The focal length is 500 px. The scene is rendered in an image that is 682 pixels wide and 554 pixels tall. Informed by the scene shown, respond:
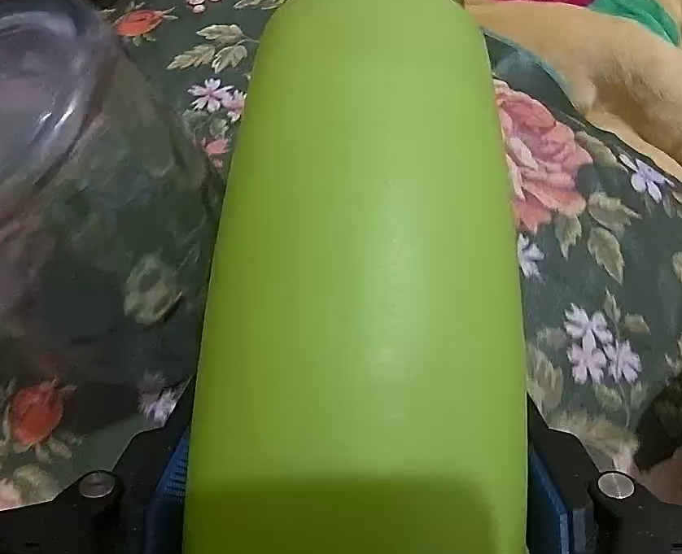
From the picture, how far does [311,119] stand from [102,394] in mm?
94

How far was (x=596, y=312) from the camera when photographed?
5.35 inches

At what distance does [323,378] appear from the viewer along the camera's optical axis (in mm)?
73

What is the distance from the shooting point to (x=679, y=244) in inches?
5.67

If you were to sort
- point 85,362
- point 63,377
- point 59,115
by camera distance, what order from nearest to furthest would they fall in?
1. point 59,115
2. point 85,362
3. point 63,377

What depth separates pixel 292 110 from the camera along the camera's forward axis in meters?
0.09

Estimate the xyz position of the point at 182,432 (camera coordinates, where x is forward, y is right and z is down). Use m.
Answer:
(0.091, -0.031, 0.030)

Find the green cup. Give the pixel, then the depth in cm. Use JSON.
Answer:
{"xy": [365, 294], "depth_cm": 7.7}

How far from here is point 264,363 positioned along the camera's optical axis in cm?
7.7

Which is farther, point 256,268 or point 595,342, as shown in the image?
point 595,342

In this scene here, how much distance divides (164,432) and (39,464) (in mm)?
63

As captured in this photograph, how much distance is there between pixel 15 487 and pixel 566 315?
16.9 centimetres

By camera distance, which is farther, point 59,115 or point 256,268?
point 256,268

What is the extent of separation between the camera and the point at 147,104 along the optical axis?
0.08 metres

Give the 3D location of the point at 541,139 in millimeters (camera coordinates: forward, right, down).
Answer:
(153, 66, -45)

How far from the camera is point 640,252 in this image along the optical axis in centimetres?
14.2

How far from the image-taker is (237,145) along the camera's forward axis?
0.335ft

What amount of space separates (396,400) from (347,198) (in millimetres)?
34
